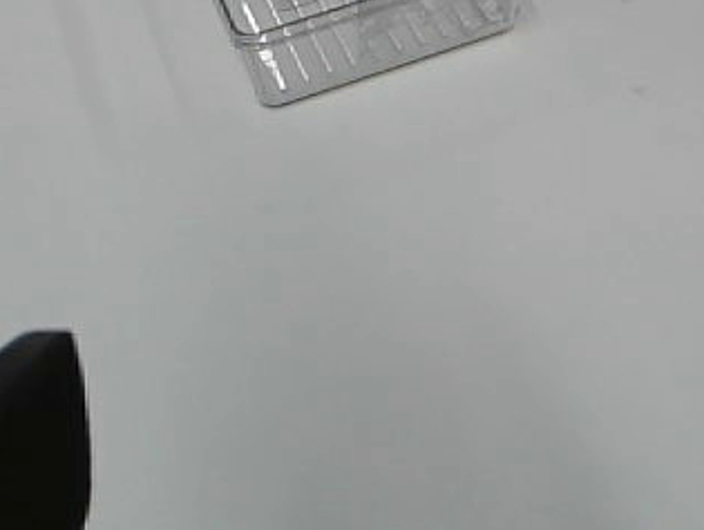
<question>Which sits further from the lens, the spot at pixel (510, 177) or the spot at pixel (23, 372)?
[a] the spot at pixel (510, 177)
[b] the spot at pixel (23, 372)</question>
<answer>a</answer>
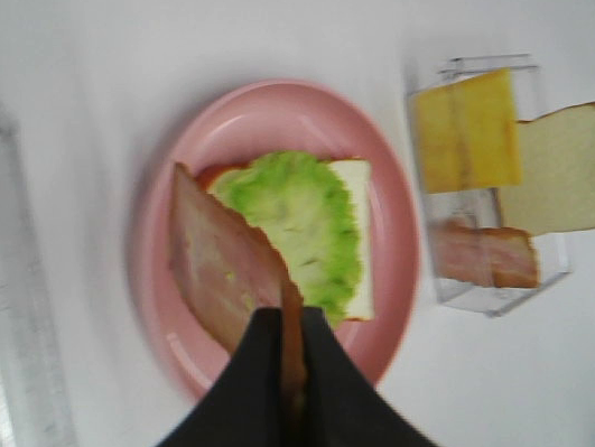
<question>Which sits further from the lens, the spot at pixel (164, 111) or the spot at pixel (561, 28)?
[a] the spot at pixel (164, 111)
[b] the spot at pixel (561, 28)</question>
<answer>b</answer>
